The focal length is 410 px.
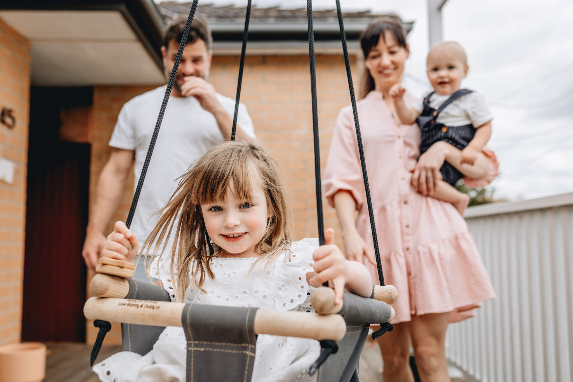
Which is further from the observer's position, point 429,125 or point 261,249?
point 429,125

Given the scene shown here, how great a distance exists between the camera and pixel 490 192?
10.4m

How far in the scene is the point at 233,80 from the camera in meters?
4.34

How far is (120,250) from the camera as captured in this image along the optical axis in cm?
100

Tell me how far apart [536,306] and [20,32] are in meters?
3.92

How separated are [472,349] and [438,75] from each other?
7.14 ft

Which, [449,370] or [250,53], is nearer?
[449,370]

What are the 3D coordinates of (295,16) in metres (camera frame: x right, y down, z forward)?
(0.09, -1.77, 4.18)

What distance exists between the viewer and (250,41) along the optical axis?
4.10 metres

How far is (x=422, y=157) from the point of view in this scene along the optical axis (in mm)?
1617

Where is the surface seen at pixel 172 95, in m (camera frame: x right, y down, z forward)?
(-0.58, -0.48, 2.09)

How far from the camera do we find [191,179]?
1306mm

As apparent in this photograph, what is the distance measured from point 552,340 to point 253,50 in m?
3.46

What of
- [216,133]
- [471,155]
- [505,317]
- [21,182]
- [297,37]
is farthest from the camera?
[297,37]

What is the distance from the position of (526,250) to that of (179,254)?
1922 millimetres

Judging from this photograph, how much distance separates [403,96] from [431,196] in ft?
1.38

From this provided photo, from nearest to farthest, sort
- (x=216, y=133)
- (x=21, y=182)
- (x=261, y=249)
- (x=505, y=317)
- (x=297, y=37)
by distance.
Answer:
(x=261, y=249) < (x=216, y=133) < (x=505, y=317) < (x=21, y=182) < (x=297, y=37)

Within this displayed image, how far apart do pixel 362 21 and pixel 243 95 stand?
1407 mm

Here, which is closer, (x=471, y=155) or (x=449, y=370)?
(x=471, y=155)

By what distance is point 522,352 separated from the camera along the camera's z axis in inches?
90.6

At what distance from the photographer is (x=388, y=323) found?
996 mm

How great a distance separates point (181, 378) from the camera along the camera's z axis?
0.99 meters

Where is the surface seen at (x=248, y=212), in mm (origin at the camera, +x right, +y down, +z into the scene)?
(-114, 65, 1229)
